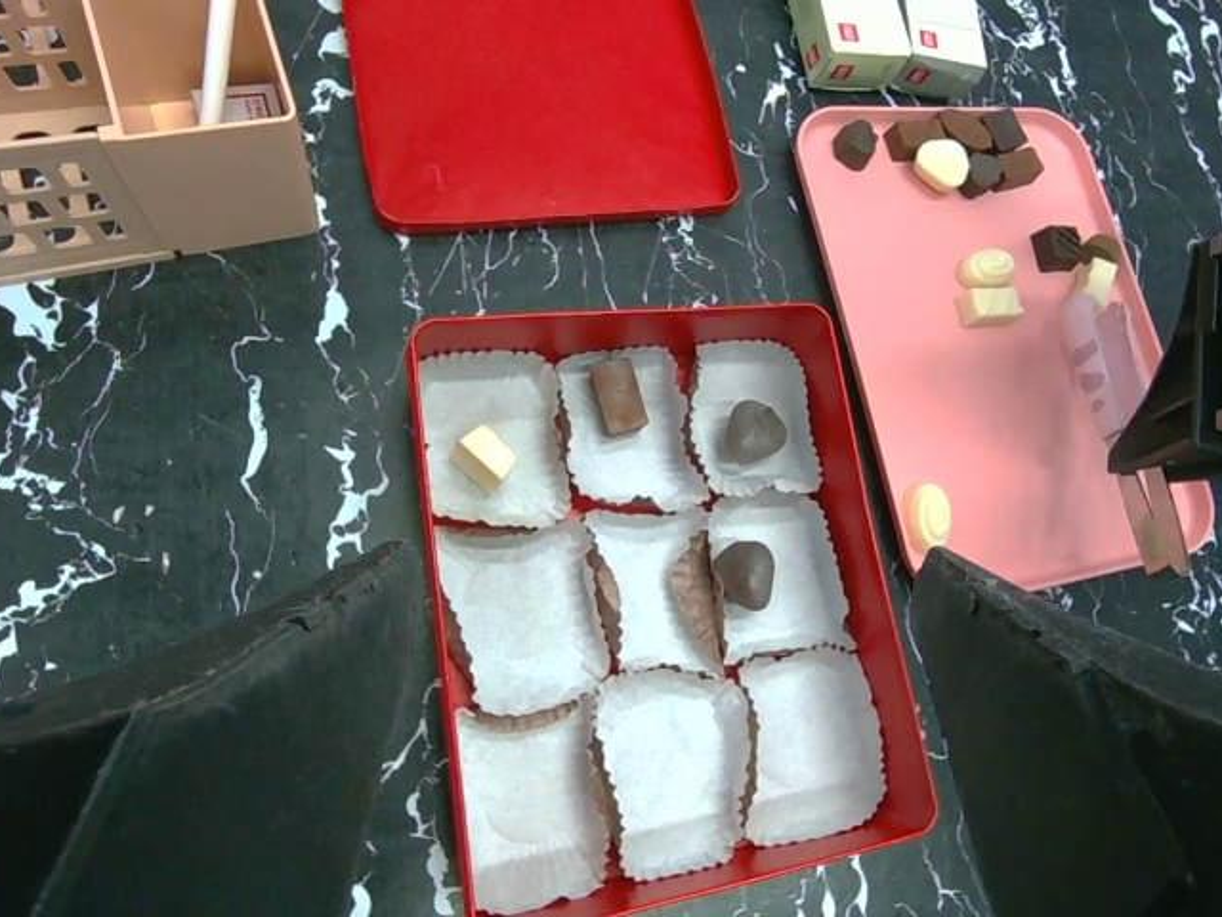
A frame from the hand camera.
1. Can you tell whether the dark chocolate located at (757, 434) is broader than 5 cm? Write 1 for yes and 0 for no.
0
2. Is the dark chocolate located at (757, 434) nearer the camera than the pink tray, or is it the reverse?
That would be the dark chocolate.
3. Depth to the red box located at (554, 335), please.
38.8 cm, roughly.
